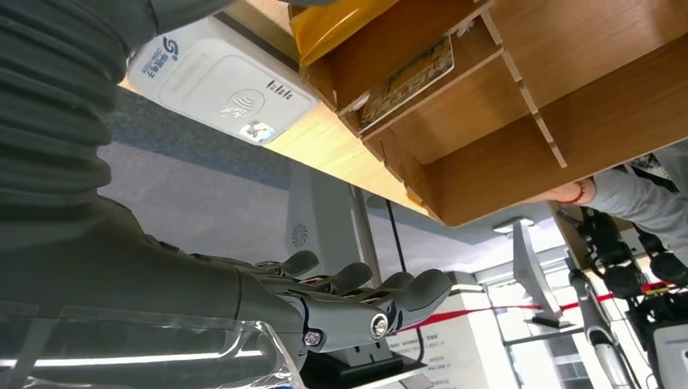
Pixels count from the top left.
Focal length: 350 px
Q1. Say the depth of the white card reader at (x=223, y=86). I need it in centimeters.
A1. Estimated at 25.2 centimeters.

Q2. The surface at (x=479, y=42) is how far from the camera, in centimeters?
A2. The depth is 19.2 centimeters.

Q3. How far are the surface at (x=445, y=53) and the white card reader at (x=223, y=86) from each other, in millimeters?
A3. ~161 millimeters

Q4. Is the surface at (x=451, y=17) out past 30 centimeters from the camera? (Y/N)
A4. N

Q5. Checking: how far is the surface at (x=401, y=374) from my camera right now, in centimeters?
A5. About 117.6 centimeters from the camera.

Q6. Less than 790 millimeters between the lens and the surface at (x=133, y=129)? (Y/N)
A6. N

